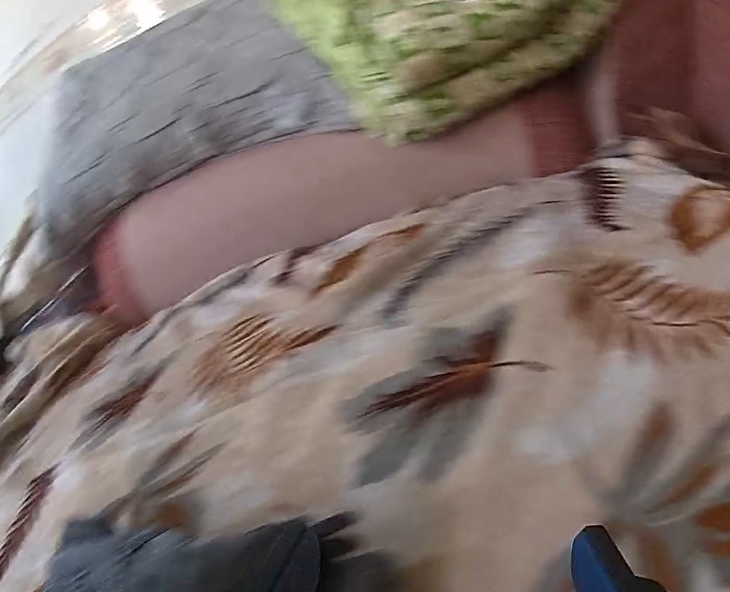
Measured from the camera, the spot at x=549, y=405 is 28.0 centimetres away.
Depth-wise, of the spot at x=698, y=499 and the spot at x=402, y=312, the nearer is the spot at x=698, y=499.
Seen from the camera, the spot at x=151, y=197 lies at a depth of 71.1 centimetres.
